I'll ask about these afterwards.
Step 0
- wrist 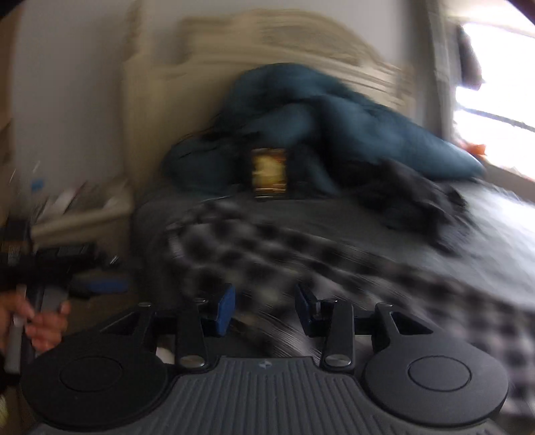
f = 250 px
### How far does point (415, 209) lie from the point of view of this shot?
About 49.6cm.

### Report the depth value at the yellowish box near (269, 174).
About 66.7cm.

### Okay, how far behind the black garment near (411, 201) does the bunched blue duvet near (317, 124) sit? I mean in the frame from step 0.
About 23.8cm.

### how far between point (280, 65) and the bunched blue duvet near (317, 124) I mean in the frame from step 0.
About 40.6cm.

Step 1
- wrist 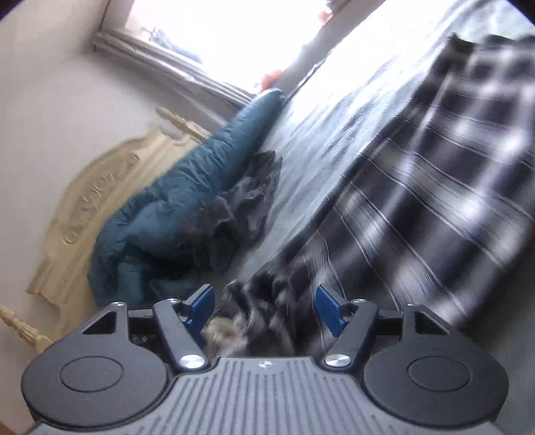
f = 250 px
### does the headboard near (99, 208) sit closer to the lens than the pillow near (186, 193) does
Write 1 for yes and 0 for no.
0

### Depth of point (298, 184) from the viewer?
About 44.6cm.

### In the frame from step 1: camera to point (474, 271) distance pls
About 10.0cm.

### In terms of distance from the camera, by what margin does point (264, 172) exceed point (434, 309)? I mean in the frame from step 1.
About 60.7cm.

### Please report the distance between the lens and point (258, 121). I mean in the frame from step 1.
About 115.7cm.

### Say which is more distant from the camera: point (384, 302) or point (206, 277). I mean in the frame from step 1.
Point (206, 277).

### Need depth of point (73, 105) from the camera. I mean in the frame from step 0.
About 67.9cm.

